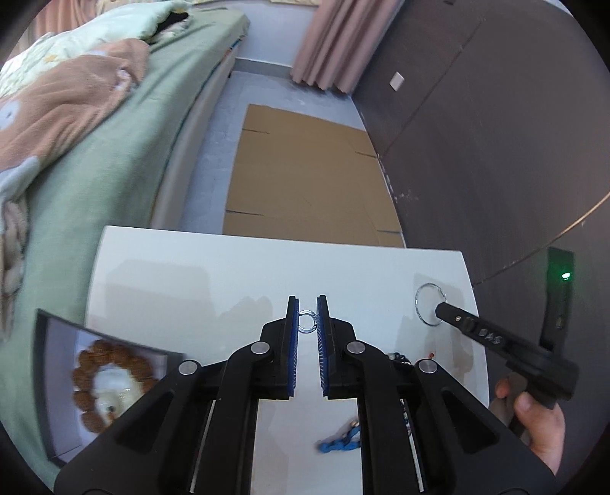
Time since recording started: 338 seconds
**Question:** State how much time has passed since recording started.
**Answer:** 338 seconds have passed since recording started.

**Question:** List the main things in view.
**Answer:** In view are a white table, a bed with a green sheet and blankets, a box holding brown beads, silver rings, a blue beaded item, flattened cardboard on the floor, a pink curtain, a hand and black grippers.

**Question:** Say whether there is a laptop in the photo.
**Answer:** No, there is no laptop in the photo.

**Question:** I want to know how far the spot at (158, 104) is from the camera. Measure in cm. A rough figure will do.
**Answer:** 28 cm.

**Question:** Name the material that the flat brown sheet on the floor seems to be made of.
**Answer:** Cardboard

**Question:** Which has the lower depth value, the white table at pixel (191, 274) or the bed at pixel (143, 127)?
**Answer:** The white table.

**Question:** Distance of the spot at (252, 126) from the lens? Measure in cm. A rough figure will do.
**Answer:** 96 cm.

